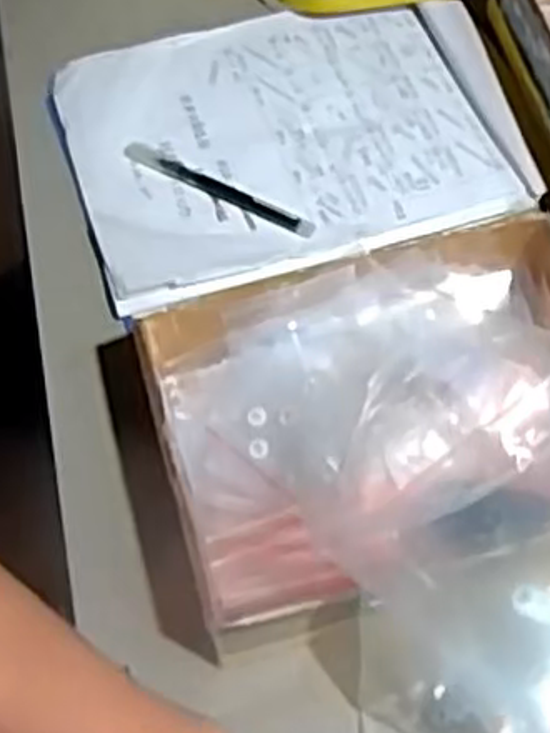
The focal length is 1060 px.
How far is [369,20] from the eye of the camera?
743mm

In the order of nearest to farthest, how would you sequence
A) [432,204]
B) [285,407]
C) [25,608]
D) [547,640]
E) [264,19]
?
[25,608] < [547,640] < [285,407] < [432,204] < [264,19]

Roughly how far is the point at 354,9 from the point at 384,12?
0.02m

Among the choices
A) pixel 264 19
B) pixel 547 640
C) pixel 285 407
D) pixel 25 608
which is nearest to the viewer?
pixel 25 608

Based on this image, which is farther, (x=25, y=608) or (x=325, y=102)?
(x=325, y=102)

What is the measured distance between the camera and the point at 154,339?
0.59 meters

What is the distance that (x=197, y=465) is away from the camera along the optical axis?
0.59 m

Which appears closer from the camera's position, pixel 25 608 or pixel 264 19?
pixel 25 608

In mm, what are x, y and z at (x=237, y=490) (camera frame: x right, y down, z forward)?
(-20, 65, 582)

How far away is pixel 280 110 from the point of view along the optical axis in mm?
710

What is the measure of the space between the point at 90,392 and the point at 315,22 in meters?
0.31

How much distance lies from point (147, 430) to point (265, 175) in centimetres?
18.5

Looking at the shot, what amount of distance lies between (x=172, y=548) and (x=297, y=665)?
0.302ft

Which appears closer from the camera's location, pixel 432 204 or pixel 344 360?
pixel 344 360

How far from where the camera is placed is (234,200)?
26.70 inches

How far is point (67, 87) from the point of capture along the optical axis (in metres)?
0.72

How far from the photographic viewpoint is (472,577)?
1.740ft

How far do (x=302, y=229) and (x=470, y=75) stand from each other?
0.585ft

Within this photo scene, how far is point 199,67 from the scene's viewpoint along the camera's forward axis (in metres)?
0.73

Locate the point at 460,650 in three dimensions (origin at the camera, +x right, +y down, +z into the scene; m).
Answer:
(0.090, 0.135, 0.540)

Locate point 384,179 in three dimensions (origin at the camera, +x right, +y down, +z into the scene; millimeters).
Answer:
(72, -123, 683)

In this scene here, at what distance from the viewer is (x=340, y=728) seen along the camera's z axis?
551 mm

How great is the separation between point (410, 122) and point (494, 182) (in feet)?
0.24
